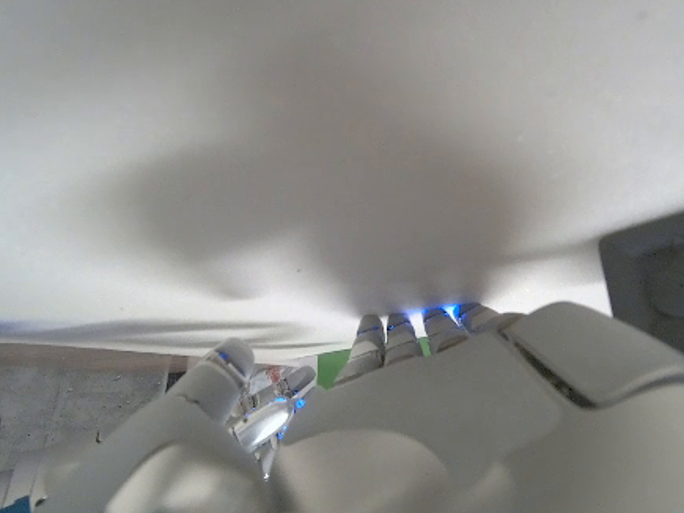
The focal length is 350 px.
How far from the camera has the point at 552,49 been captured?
4.7 cm

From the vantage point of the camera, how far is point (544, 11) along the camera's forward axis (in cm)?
4.2

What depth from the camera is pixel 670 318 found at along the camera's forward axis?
88mm

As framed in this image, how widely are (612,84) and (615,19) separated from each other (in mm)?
11

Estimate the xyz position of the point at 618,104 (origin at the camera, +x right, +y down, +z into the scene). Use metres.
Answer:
(0.046, -0.023, 0.054)

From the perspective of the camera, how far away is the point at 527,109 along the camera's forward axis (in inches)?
2.23

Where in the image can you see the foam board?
(364,121)

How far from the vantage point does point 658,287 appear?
91 mm

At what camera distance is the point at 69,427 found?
99.9 cm

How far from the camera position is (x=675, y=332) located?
8.7 centimetres

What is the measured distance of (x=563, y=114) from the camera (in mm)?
57

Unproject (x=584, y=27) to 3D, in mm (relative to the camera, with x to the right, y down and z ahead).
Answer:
(32, -28, 43)
